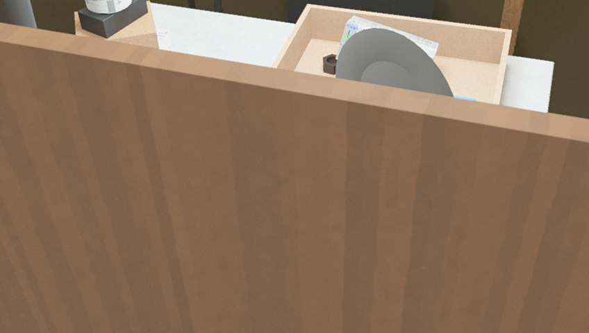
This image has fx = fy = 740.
<question>Compare the box at (112,21) with pixel (91,265): which one is closer to the camera?</question>
<answer>pixel (91,265)</answer>
<question>Tell me: pixel (322,3) or the nut at (329,64), which is nearer the camera?</question>
<answer>the nut at (329,64)</answer>
<question>Please verify whether the lens is less than 1.1 meters from pixel (273,100). Yes or no?</question>
<answer>yes</answer>
